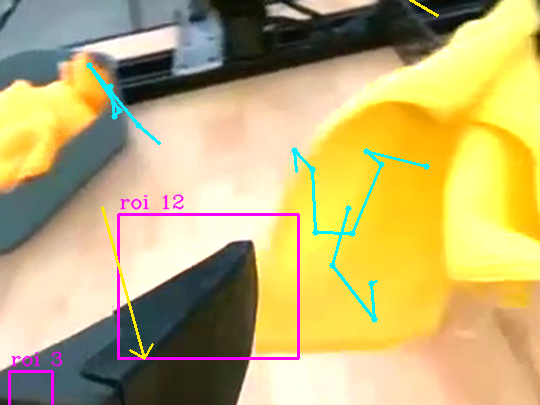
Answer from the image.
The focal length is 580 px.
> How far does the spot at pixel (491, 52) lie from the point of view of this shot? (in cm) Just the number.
17.6
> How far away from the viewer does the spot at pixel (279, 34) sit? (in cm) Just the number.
65.2
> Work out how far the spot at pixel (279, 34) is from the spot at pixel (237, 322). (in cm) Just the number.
59.5
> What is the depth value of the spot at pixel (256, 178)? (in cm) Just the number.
50.1
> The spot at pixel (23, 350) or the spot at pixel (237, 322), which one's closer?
spot at pixel (237, 322)
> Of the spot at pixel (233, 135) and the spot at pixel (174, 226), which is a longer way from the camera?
spot at pixel (233, 135)
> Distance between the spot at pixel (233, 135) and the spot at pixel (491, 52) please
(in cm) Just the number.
39.8
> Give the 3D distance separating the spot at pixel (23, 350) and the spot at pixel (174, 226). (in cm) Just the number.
13.4
